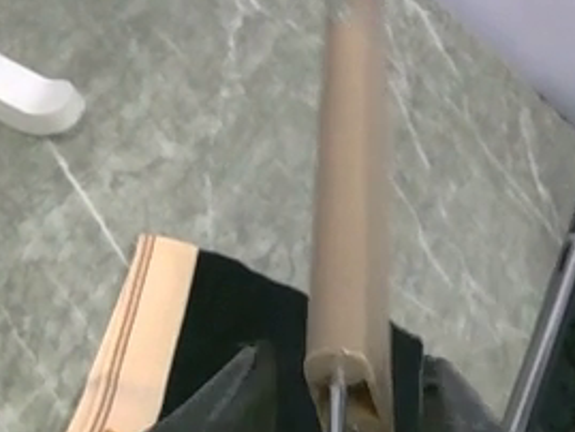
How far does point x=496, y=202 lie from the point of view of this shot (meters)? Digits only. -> 0.686
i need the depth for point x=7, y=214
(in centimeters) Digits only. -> 47.3
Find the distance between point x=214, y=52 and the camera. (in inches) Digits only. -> 24.0
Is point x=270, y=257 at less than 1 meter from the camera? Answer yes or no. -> yes
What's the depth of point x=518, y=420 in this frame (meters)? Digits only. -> 0.575
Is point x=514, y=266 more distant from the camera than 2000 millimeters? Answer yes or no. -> no
